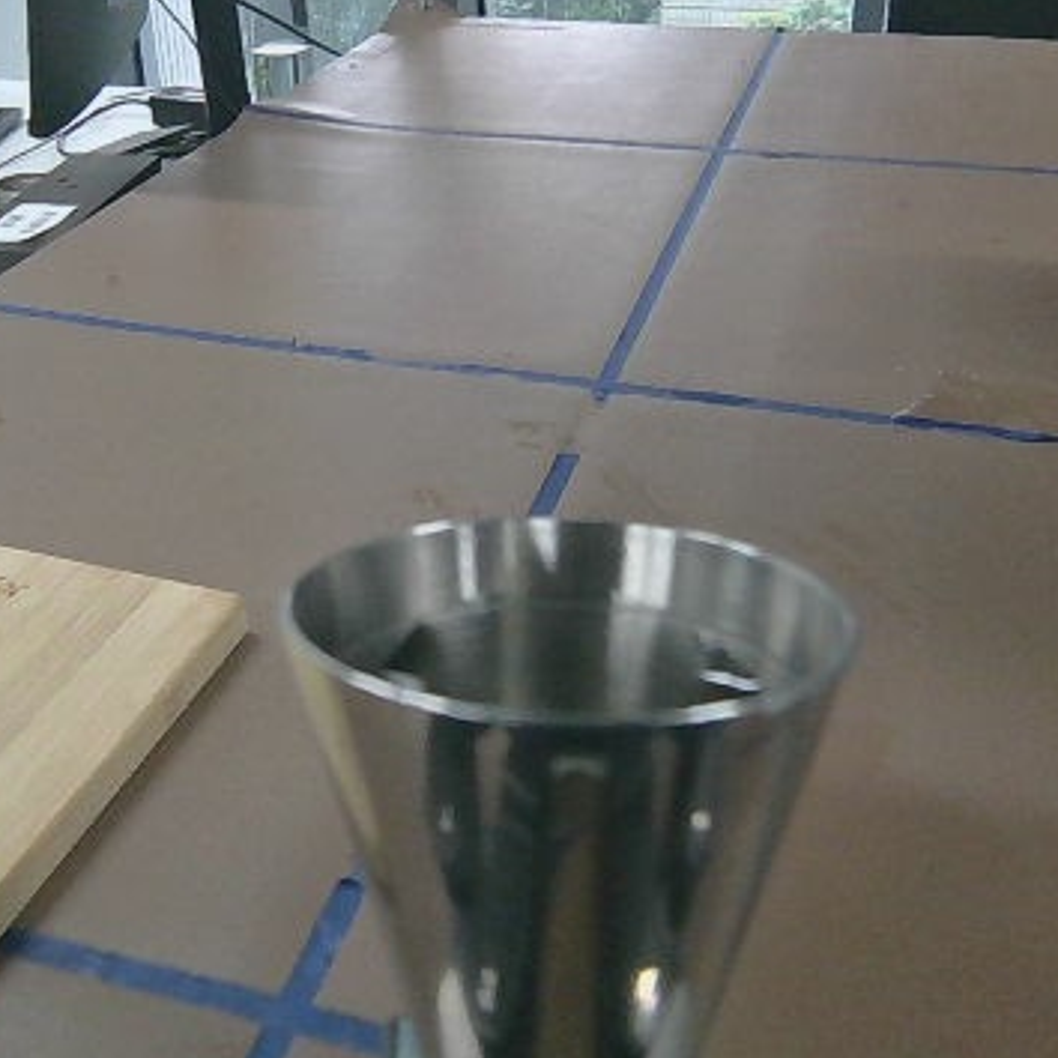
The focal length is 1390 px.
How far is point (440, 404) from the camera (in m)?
0.707
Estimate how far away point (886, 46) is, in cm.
131.5
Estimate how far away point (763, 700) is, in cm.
10.1
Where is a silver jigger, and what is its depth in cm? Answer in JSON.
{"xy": [467, 638], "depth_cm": 14.1}
